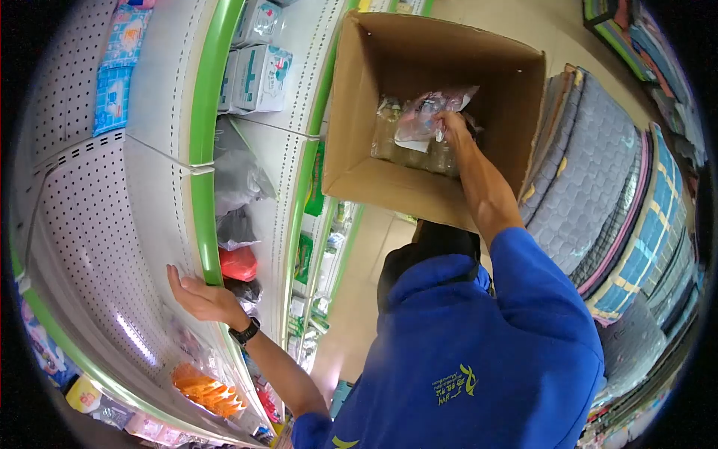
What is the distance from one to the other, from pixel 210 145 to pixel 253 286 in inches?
26.42

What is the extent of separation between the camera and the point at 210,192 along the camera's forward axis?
25.2 centimetres

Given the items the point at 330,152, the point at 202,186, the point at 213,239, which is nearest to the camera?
the point at 202,186

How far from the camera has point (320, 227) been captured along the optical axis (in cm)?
100.4

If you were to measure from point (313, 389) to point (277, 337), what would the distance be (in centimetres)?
68.1

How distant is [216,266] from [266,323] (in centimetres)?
75.3

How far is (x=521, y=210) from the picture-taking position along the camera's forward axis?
77.2 cm

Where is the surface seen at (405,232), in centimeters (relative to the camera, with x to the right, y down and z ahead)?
(27.2, 7.9, 148.1)

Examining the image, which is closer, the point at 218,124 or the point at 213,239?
the point at 213,239

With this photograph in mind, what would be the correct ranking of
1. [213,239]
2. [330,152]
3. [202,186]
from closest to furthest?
[202,186], [213,239], [330,152]

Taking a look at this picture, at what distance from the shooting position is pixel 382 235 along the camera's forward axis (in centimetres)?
163.5

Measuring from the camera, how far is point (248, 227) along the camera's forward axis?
2.068 ft

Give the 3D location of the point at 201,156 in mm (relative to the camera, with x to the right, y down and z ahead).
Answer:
(-195, -78, 217)

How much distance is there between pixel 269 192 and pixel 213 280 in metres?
0.307

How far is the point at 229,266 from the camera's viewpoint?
0.646 meters

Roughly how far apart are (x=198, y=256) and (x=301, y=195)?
0.335 meters

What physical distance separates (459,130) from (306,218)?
74.5 cm

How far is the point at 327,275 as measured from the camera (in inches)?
65.15

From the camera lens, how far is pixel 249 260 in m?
0.680

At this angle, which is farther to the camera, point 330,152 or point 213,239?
point 330,152

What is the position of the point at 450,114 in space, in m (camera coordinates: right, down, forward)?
(0.219, -0.268, 0.506)

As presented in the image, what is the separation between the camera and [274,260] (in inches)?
27.68

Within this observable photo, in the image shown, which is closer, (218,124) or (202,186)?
(202,186)
